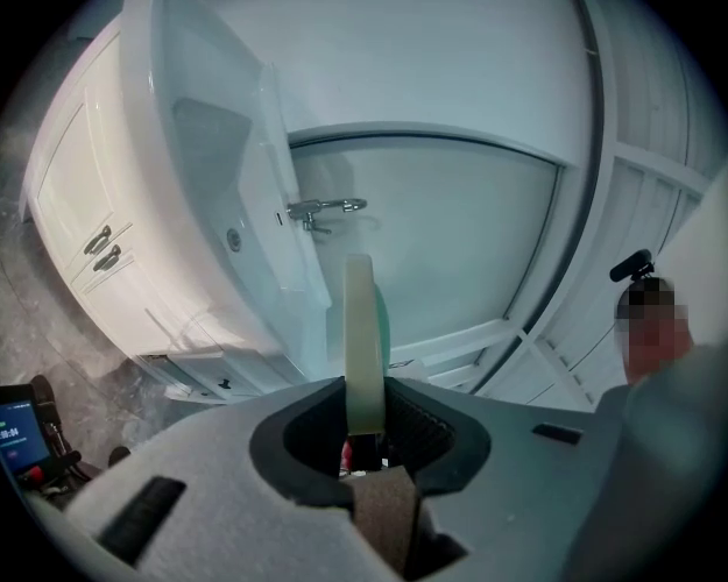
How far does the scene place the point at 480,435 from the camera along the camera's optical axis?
0.04 m

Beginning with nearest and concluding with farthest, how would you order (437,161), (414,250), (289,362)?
(289,362)
(437,161)
(414,250)

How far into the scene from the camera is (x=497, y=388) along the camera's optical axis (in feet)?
7.27

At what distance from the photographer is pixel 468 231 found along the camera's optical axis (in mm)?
930

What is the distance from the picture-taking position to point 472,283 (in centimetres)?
121.8

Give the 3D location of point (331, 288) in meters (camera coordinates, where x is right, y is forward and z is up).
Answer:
(-0.189, 1.008, 0.017)

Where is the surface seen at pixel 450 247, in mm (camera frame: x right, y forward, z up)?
(518, 980, 264)

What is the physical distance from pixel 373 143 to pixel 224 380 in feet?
3.17

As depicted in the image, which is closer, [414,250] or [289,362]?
[289,362]

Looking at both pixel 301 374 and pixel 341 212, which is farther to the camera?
pixel 341 212

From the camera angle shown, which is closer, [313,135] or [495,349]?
[313,135]

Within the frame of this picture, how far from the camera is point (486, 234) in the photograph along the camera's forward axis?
963 mm

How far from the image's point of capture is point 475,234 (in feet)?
3.12

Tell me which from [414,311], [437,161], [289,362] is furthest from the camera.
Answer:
[414,311]

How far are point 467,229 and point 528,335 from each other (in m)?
1.56

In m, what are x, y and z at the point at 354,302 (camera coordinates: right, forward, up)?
(-0.006, 0.114, -0.007)

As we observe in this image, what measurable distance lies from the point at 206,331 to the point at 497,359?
9.155 ft

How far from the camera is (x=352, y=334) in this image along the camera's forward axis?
105 mm

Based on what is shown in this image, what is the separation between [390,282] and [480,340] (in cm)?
121.5

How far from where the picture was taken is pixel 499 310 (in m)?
1.56

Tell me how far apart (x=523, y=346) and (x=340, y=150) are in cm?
244.7

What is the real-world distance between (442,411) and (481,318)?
1.90 meters

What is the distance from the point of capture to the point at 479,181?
2.445ft
